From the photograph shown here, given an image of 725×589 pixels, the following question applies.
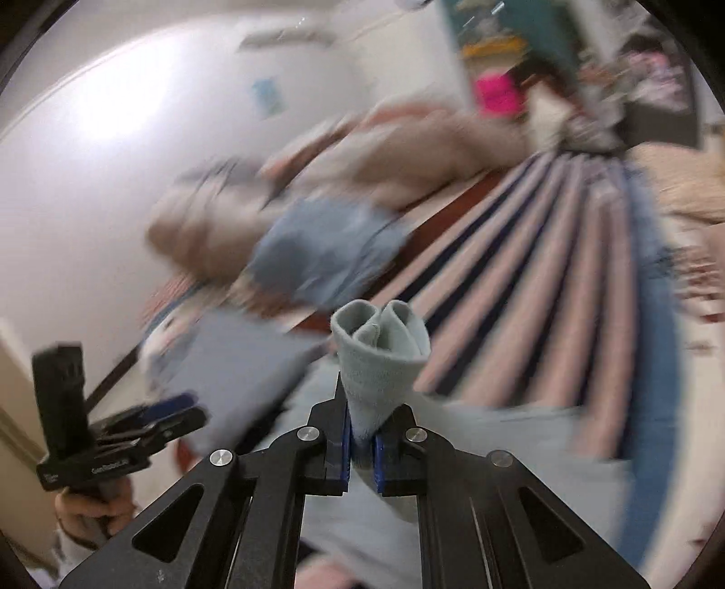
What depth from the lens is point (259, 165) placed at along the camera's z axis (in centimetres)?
72.0

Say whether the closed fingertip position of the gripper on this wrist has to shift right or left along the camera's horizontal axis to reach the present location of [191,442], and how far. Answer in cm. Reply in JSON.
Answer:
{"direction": "left", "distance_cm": 18.9}

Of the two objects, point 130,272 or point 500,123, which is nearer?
point 500,123

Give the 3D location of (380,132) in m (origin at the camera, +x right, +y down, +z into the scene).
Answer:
(0.064, -0.452, 0.616)

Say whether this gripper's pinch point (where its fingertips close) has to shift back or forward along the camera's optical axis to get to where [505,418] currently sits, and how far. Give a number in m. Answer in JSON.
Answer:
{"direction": "forward", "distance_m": 0.084}

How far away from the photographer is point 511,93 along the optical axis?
1.548 m

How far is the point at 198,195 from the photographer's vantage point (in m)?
0.569

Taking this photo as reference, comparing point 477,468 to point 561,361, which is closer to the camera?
point 477,468

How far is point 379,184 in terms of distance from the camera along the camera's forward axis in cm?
66.4

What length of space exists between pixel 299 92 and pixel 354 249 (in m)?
2.770

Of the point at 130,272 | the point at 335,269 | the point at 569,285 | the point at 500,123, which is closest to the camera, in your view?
the point at 569,285

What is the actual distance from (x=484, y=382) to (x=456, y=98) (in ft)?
10.073

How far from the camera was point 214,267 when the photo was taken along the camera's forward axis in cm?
61.6

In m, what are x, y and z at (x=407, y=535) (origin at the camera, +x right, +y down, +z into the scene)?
(0.040, 0.177, 0.161)

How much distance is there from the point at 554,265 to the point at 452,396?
0.280 metres

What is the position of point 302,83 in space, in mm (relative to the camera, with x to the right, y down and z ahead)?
(-545, -2316, 2152)

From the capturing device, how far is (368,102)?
9.090 ft

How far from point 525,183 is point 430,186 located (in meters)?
0.285

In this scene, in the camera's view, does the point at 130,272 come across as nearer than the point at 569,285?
No

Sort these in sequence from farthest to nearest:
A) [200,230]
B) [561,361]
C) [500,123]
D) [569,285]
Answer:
[500,123]
[200,230]
[569,285]
[561,361]

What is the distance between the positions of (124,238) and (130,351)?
90.3 centimetres

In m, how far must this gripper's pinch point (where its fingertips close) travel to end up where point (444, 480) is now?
0.074

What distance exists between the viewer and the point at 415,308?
15.14 inches

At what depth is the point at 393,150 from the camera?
61.9cm

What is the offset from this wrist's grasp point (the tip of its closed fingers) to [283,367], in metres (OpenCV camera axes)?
(-0.090, 0.037, 0.202)

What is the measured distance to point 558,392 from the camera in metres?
0.210

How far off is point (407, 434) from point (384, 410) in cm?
1.1
